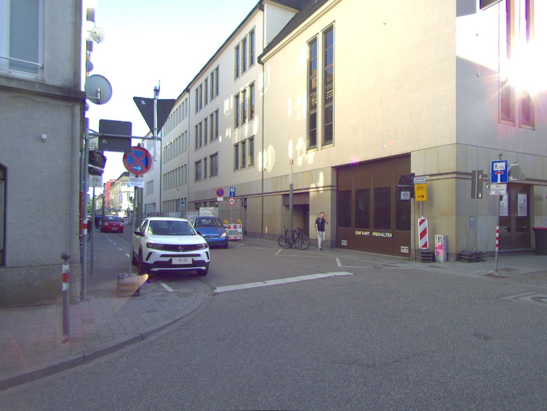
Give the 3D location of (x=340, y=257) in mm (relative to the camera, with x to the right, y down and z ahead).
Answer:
(2415, 1784, 12143)

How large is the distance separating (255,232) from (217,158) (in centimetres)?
1003

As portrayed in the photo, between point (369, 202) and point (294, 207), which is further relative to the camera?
point (294, 207)

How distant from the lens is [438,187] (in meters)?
12.3

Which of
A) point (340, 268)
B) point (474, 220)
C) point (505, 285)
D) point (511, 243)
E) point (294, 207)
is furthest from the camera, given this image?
point (294, 207)

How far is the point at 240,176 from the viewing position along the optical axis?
2711cm

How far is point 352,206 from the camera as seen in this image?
16835 millimetres

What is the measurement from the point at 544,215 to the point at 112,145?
16.8m

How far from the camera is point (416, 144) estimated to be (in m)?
13.1

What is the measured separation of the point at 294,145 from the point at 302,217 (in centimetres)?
472

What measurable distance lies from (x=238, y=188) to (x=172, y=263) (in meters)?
19.5

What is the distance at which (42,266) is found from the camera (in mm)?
5696

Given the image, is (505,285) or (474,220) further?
(474,220)

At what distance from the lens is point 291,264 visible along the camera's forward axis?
10320 millimetres

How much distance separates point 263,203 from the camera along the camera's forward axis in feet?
78.0

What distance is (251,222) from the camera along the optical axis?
25.2 m

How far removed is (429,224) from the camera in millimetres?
12658

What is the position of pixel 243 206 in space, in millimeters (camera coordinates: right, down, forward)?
(-2441, 73, 27526)

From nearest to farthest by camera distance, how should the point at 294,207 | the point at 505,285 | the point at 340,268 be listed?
the point at 505,285 → the point at 340,268 → the point at 294,207

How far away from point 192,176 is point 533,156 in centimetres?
3145

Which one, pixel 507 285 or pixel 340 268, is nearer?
pixel 507 285

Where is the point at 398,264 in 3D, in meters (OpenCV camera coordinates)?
(3.81, 1.74, 10.35)

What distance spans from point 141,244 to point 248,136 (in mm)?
18957
